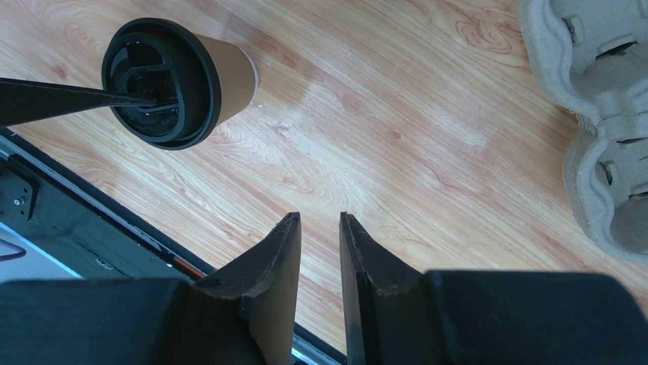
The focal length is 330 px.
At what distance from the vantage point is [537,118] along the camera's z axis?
0.857ft

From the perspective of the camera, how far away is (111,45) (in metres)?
0.21

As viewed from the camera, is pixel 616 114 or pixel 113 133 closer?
pixel 616 114

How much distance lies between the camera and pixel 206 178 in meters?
0.36

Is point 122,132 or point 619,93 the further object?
point 122,132

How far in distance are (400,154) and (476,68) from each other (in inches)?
3.65

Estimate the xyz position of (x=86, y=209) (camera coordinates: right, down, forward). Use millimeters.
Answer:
(-309, 37, 428)

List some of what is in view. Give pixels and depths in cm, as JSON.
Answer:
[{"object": "pulp cup carrier", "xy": [601, 114], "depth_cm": 20.0}]

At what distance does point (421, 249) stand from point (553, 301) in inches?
12.26

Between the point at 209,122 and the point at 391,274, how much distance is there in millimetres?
186

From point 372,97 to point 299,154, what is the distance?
0.09 m

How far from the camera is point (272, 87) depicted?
0.31 meters

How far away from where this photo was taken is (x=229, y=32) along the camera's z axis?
0.30 metres

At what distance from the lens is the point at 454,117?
0.909ft

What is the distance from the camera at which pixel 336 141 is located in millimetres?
311

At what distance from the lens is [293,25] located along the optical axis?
0.28 m

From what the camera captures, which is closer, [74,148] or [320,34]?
[320,34]

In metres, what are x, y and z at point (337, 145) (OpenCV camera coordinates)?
(0.017, -0.034, 0.312)
